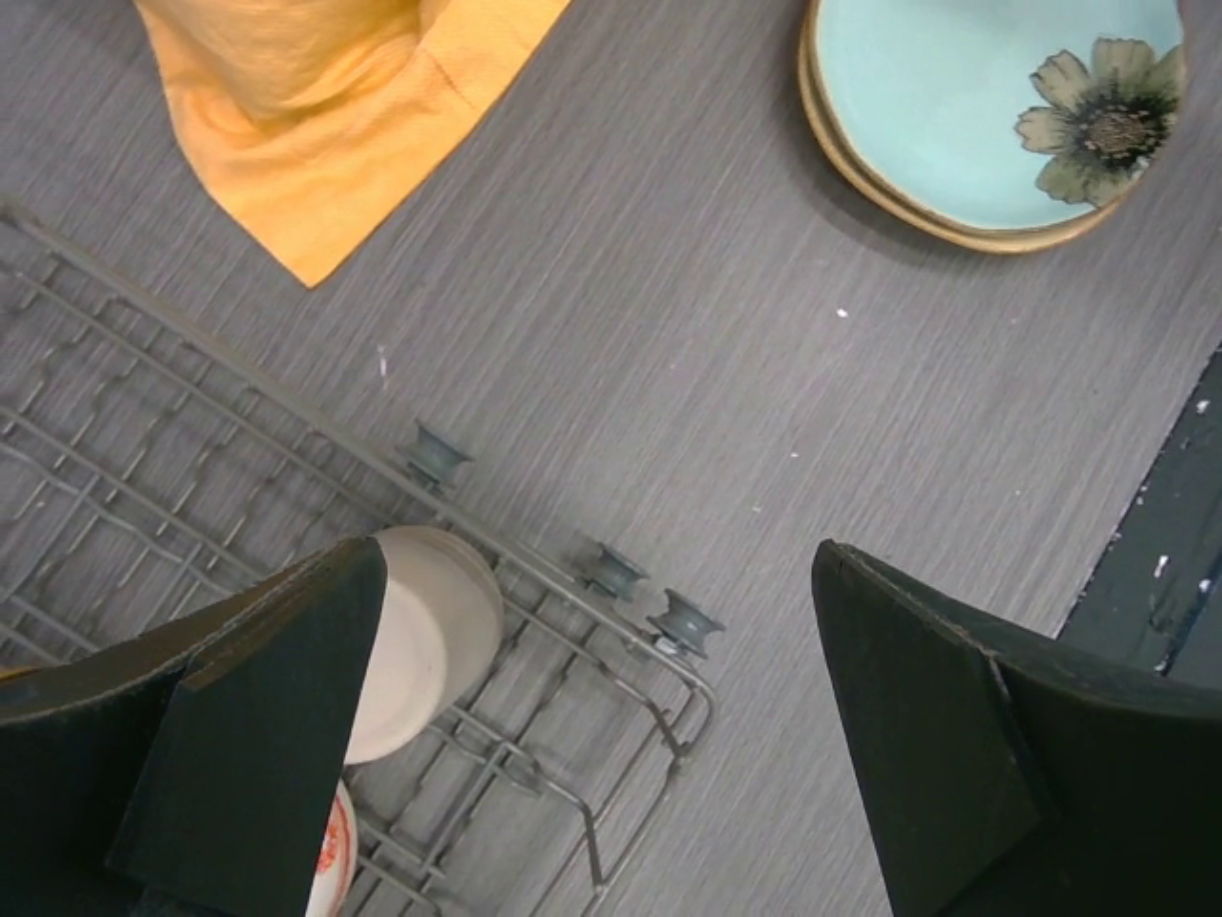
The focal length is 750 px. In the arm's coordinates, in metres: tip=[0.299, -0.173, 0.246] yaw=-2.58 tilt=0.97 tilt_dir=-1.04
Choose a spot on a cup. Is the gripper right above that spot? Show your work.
Cup: at (443, 612)
Where the gripper would land: (576, 542)
Gap right in the picture ≈ -0.046 m
Gap up in the picture ≈ -0.022 m
Picture right, in the arm's axes = (cos(yaw), sin(yaw)) = (cos(-2.58), sin(-2.58)) = (-0.846, -0.533)
Picture up, in the arm's axes = (-sin(yaw), cos(yaw)) = (0.533, -0.846)
Move = gap right × picture right + gap up × picture up = -0.046 × (-0.846, -0.533) + (-0.022) × (0.533, -0.846) = (0.027, 0.043) m
Goal = tip + move = (0.299, -0.173) + (0.027, 0.043) = (0.326, -0.130) m
Distance to move = √(0.027² + 0.043²) = 0.051 m
Lined up (within 0.02 m)? 0.051 ≥ 0.02, so no
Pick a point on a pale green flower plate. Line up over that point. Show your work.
Pale green flower plate: at (1007, 115)
Where the gripper would land: (576, 542)
Gap right in the picture ≈ 0.225 m
Gap up in the picture ≈ 0.224 m
Picture right, in the arm's axes = (cos(yaw), sin(yaw)) = (cos(-2.58), sin(-2.58)) = (-0.846, -0.533)
Picture up, in the arm's axes = (-sin(yaw), cos(yaw)) = (0.533, -0.846)
Move = gap right × picture right + gap up × picture up = 0.225 × (-0.846, -0.533) + 0.224 × (0.533, -0.846) = (-0.071, -0.309) m
Goal = tip + move = (0.299, -0.173) + (-0.071, -0.309) = (0.228, -0.482) m
Distance to move = √((-0.071)² + (-0.309)²) = 0.317 m
Lined up already (within 0.02 m)? 0.317 ≥ 0.02, so no
